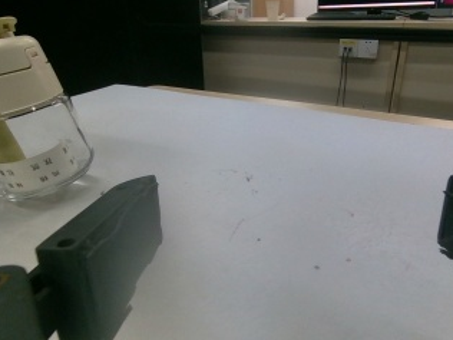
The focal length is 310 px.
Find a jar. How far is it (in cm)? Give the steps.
Position in the image: (25, 131)
Edge pixels: (30, 38), (30, 197)
Apparent size = 197 − 38 = 159 px
True size ≈ 12.5 cm
Distance = focal length × true size / apparent size = 310 × 12.5 / 159 = 24.4 cm
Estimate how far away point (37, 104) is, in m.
0.239
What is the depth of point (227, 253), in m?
0.211
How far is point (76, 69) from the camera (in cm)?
88.7
